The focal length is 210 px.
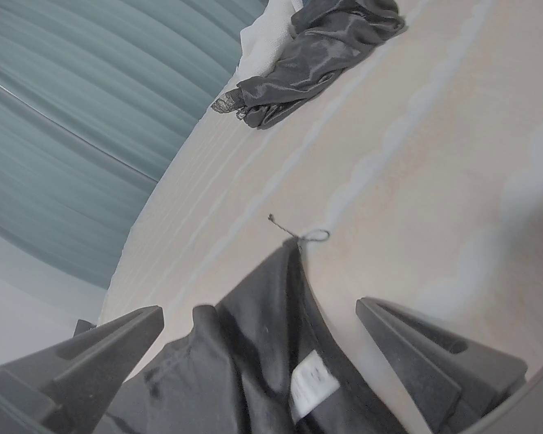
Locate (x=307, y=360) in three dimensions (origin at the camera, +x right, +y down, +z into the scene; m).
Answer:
(0.019, 0.071, 0.094)

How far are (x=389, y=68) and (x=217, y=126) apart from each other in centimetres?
49.0

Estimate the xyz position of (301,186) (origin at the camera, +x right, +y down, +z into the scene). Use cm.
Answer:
(2.3, -2.3, 16.1)

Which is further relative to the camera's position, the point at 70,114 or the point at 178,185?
the point at 70,114

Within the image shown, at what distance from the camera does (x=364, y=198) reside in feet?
0.378

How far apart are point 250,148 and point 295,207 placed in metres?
0.152

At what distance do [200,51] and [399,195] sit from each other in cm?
157.0

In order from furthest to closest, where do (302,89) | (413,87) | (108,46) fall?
1. (108,46)
2. (302,89)
3. (413,87)

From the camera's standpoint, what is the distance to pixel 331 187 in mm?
137

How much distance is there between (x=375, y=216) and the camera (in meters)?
0.105

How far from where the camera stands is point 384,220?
0.101 metres

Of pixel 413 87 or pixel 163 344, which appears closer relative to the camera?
pixel 413 87

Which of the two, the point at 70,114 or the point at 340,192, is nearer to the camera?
the point at 340,192

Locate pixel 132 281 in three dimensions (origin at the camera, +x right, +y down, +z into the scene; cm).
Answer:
(-37.2, 18.3, 49.5)

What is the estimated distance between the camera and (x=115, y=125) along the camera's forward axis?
3.929 feet

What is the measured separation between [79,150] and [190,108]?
3.050ft

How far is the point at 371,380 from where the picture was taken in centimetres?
7.1

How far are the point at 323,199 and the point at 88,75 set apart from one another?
175.7 cm

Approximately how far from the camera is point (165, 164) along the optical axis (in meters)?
1.482

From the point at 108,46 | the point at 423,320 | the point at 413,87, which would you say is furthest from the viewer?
the point at 108,46

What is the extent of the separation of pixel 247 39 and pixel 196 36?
1300 mm

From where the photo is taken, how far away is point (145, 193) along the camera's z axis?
1562 mm

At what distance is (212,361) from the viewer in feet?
0.372
